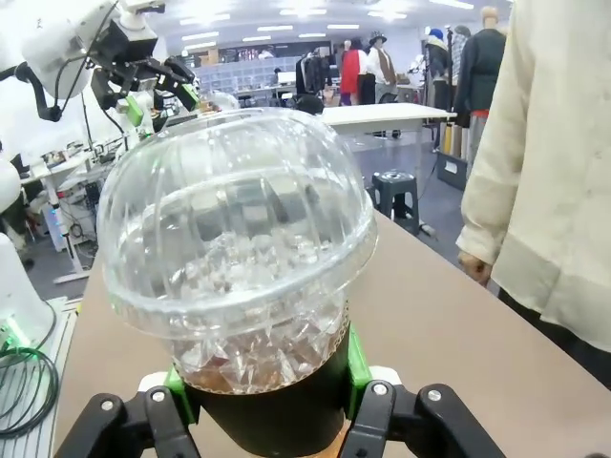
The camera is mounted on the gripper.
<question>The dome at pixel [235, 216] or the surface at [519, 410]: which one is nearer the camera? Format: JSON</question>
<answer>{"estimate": "dome at pixel [235, 216]"}</answer>
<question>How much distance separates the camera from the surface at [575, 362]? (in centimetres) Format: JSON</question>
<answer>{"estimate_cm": 30.5}</answer>
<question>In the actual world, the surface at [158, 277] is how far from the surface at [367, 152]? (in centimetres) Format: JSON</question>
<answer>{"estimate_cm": 457.7}</answer>
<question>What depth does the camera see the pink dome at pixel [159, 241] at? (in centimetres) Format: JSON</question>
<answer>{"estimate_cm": null}</answer>
